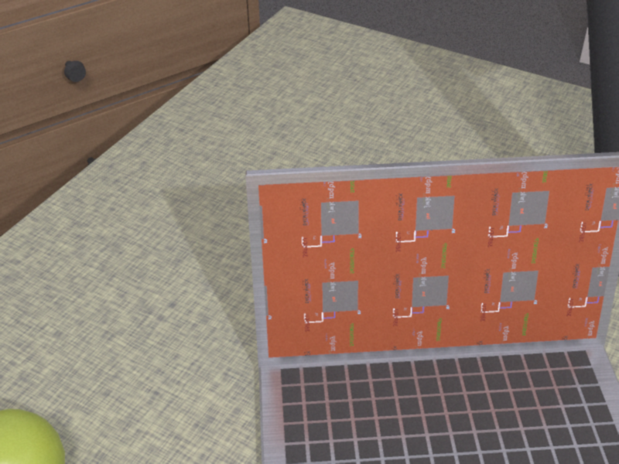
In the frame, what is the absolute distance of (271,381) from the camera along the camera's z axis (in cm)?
72.4

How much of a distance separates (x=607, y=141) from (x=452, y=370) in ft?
0.790

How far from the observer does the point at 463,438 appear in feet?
2.230

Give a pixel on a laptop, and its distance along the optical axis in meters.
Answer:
(437, 311), 0.719 meters

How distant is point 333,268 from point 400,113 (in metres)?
0.394

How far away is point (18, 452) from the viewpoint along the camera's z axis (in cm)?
60.8

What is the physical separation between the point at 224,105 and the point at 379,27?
5.527 feet

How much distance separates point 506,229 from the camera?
682mm

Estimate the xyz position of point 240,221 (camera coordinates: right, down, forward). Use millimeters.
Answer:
(-71, -11, 892)

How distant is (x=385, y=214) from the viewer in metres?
0.667

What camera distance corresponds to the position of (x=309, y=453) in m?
0.672

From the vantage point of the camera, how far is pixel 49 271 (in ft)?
2.756

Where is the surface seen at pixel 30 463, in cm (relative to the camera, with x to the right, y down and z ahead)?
(-19.7, 16.3, 61.0)

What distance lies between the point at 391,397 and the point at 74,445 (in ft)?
0.849

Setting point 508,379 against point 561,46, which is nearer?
point 508,379

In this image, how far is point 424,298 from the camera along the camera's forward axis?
0.711 metres

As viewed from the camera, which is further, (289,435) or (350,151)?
(350,151)

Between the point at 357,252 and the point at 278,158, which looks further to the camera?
the point at 278,158
